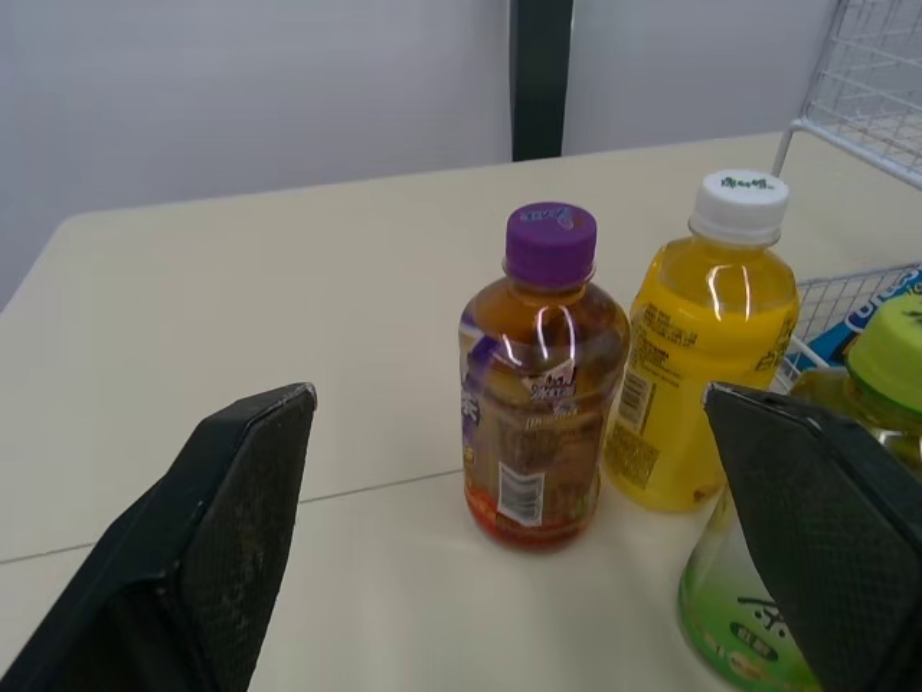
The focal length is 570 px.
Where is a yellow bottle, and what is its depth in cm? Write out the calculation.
Position in the image: (715, 309)
Opposite edges: (633, 308), (774, 370)
Size in pixels = √((774 - 633)² + (370 - 308)²) = 154 px
Real size ≈ 5.7 cm
Distance from the camera = focal length × real size / size in pixels = 570 × 5.7 / 154 = 21.1 cm
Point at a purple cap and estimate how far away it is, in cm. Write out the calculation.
Position in the image: (549, 234)
Opposite edges: (506, 239), (593, 248)
Size in pixels = √((593 - 506)² + (248 - 239)²) = 87 px
Real size ≈ 2.8 cm
Distance from the camera = focal length × real size / size in pixels = 570 × 2.8 / 87 = 18.3 cm
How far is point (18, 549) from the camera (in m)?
0.27
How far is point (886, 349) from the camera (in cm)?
14.8
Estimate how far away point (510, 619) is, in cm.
24.7
